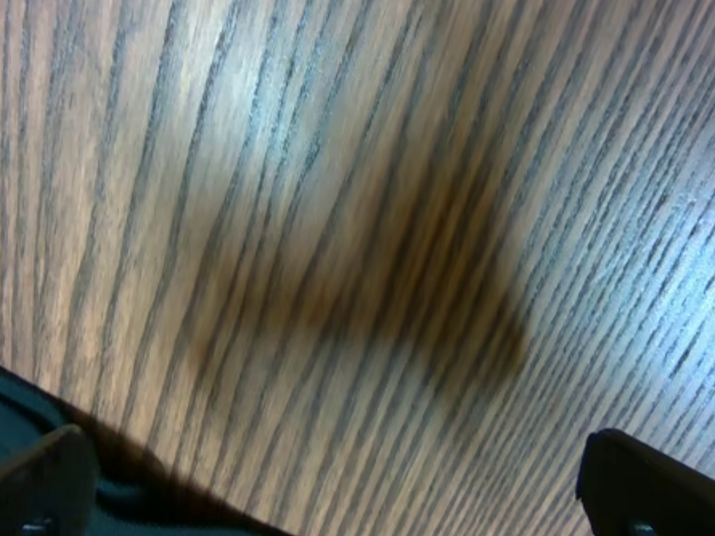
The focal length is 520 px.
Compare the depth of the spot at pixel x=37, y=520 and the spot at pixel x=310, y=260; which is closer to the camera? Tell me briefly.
The spot at pixel x=37, y=520, it seems.
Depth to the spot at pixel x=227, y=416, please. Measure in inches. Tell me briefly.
Around 5.2 in.
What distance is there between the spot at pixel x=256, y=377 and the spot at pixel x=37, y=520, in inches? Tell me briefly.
The distance is about 2.2 in.
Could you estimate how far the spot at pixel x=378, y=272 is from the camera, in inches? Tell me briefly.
Depth: 4.5 in.
